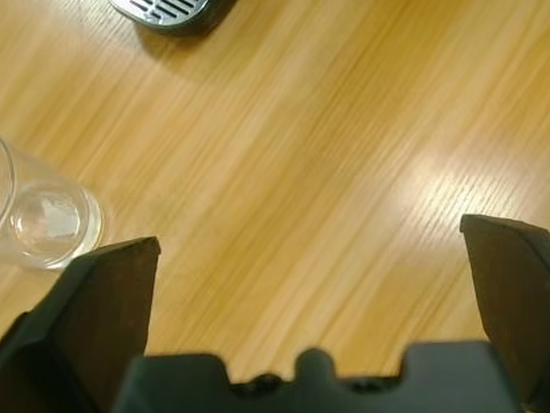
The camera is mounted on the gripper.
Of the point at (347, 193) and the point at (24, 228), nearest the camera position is the point at (24, 228).
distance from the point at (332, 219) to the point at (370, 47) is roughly 0.13 m
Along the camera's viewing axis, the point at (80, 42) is 0.34 m out.
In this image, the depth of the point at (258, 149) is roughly 0.29 m.
